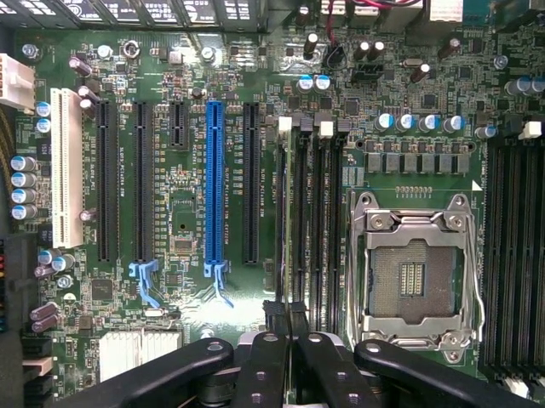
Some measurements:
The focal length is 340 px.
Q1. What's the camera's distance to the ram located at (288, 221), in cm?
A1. 18.9 centimetres

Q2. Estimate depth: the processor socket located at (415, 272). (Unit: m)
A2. 0.197 metres

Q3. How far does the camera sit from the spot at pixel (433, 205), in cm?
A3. 19.9 centimetres

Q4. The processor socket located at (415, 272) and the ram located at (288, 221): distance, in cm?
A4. 8.2 centimetres

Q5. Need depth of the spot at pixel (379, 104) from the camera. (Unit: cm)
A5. 19.6 centimetres

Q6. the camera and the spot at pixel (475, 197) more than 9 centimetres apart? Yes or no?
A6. yes

